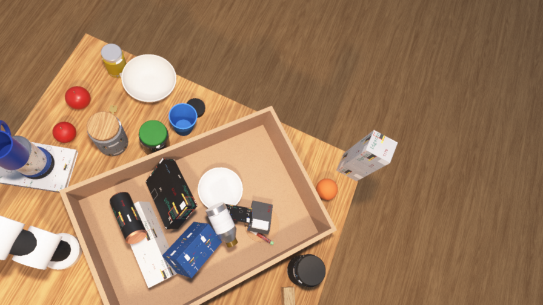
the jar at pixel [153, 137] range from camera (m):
1.037
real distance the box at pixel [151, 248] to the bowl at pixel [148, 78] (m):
0.529
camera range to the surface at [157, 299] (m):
1.029
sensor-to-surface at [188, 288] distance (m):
1.052
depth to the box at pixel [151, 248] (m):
0.987
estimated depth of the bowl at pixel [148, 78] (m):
1.204
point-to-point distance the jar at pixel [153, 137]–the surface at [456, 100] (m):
2.108
